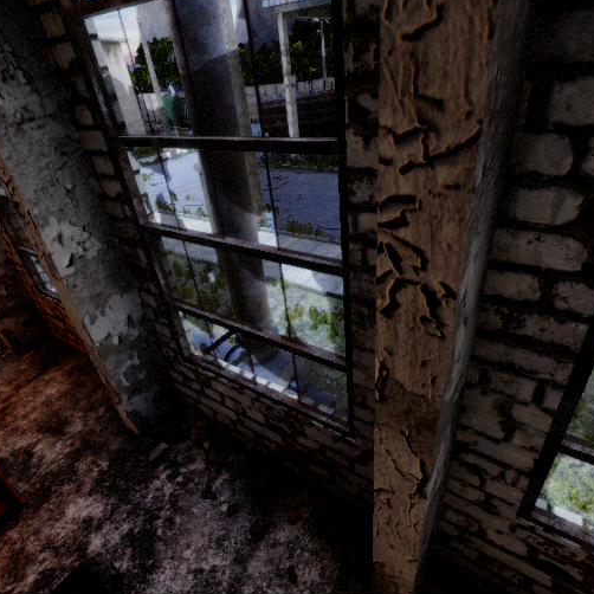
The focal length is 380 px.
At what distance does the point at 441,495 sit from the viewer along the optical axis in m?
3.42

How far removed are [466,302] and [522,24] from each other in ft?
4.00

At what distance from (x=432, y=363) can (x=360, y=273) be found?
1.16 meters

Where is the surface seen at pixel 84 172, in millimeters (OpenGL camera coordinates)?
(-2448, 1436, -4497)

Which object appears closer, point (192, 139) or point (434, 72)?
point (434, 72)

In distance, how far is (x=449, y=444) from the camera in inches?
114

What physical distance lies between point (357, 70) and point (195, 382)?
4766 millimetres

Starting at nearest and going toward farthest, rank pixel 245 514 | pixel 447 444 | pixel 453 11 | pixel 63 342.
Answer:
pixel 453 11, pixel 447 444, pixel 245 514, pixel 63 342

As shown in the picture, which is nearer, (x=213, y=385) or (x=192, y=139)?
(x=192, y=139)

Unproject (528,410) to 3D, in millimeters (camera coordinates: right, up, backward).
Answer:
(1688, -826, -2686)

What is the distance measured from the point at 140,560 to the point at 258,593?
1.56 meters

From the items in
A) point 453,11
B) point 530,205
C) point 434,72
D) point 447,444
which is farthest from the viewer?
point 447,444

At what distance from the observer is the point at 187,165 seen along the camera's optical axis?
90.7ft

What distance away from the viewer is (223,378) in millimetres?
5240

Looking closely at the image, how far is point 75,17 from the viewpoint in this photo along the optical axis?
352 centimetres

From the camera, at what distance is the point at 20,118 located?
3.91 meters

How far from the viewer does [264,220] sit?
595 inches

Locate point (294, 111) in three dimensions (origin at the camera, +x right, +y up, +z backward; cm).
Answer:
(-14, 1116, -2324)

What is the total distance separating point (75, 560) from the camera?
468 cm

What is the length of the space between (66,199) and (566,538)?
596 cm

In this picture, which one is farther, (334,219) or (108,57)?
(108,57)

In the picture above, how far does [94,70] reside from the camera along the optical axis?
12.5 feet

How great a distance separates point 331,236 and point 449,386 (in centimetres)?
1199
